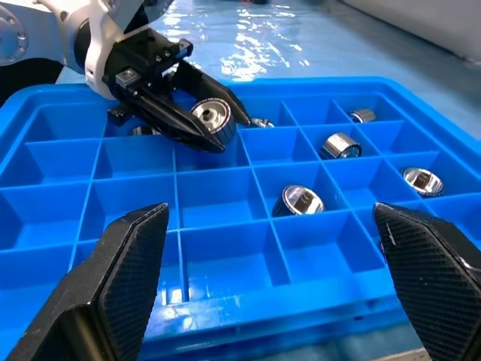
If a wiper moved rightward across the whole photo, which would it pass later, the flanged metal roller at column 213, row 110 or the small shiny silver metal roller at column 340, row 146? the small shiny silver metal roller
In a mirror-image copy of this photo, is the small shiny silver metal roller at column 340, row 146 to the right or left of the flanged metal roller at column 213, row 110? left
